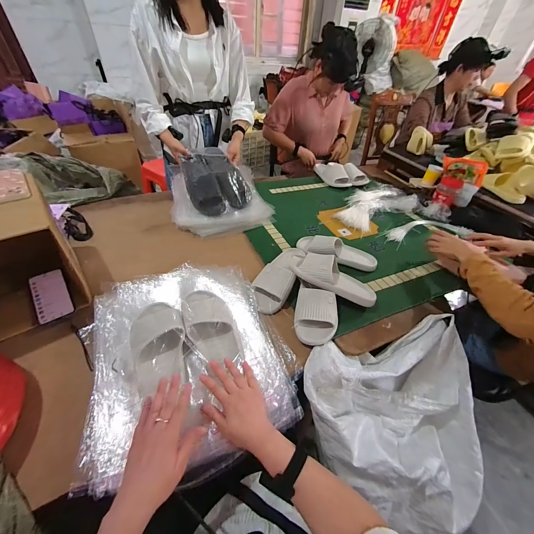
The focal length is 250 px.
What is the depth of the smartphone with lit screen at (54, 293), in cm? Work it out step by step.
Edges: (42, 273), (58, 319)
Actual span parallel to the image plane ≈ 12.2 cm
Span in pixels = sqrt((58 - 42)^2 + (319 - 273)^2) = 49 px
Depth = focal length * actual span / span in pixels = 250 * 12.2 / 49 = 62.2 cm
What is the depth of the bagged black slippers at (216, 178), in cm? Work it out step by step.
Edges: (205, 148), (225, 212)
Actual span parallel to the image plane ≈ 26.9 cm
Span in pixels = sqrt((225 - 205)^2 + (212 - 148)^2) = 67 px
Depth = focal length * actual span / span in pixels = 250 * 26.9 / 67 = 100.4 cm
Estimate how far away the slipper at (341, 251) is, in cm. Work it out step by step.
Edges: (299, 239), (377, 265)
Actual span parallel to the image plane ≈ 28.2 cm
Span in pixels = sqrt((377 - 299)^2 + (265 - 239)^2) = 82 px
Depth = focal length * actual span / span in pixels = 250 * 28.2 / 82 = 86.0 cm
